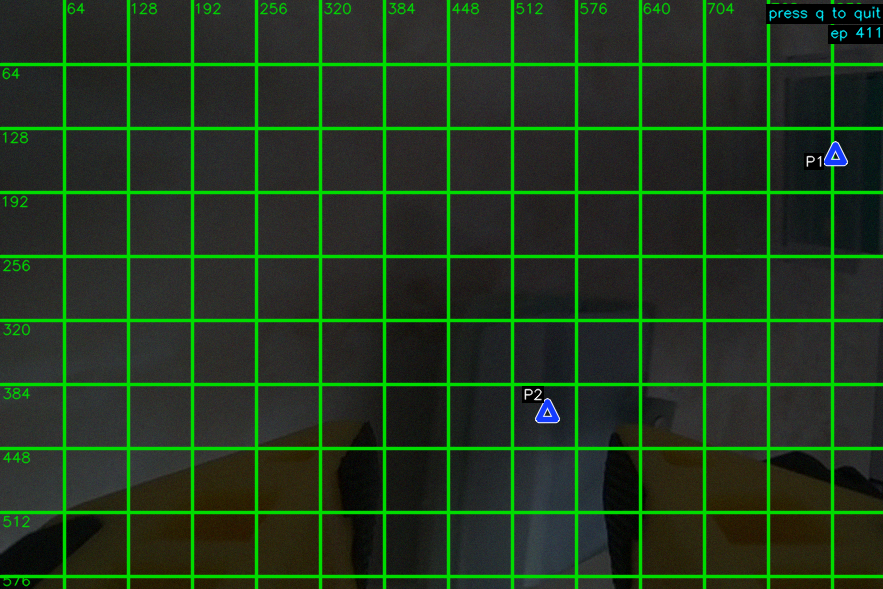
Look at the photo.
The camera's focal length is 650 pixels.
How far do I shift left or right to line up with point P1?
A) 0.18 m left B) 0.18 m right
B) 0.18 m right

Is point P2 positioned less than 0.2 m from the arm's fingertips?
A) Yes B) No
A) Yes

